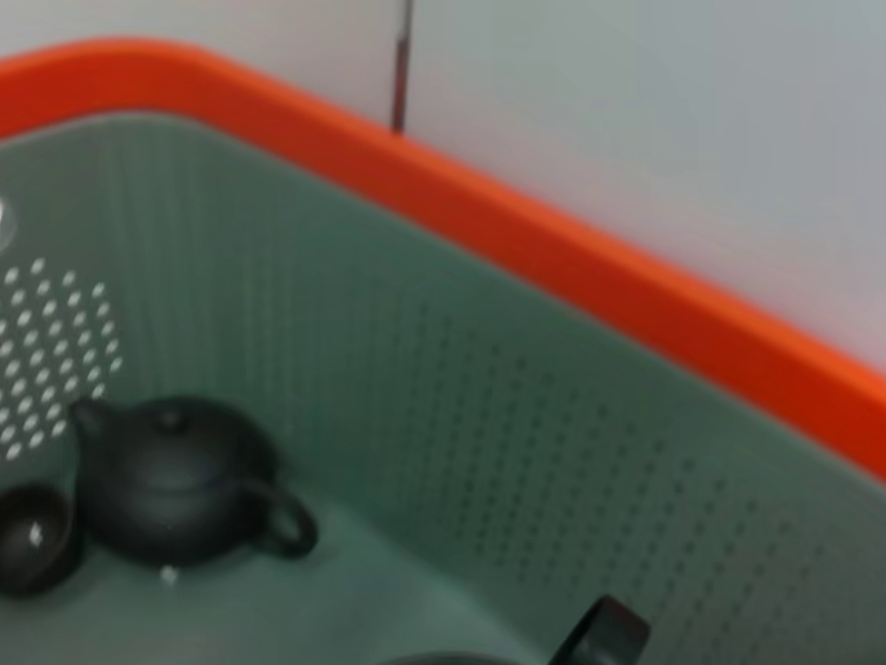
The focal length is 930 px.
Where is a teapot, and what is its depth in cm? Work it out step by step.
Position in the image: (176, 488)
Edge pixels: (75, 483), (274, 480)
Size in the image = √((274 - 75)² + (483 - 480)²) = 199 px
Physical size ≈ 7.9 cm
Distance = focal length · physical size / size in the image = 930 · 7.9 / 199 = 36.9 cm
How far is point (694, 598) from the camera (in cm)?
30.2
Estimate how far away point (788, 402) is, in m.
0.249
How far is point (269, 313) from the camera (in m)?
0.378
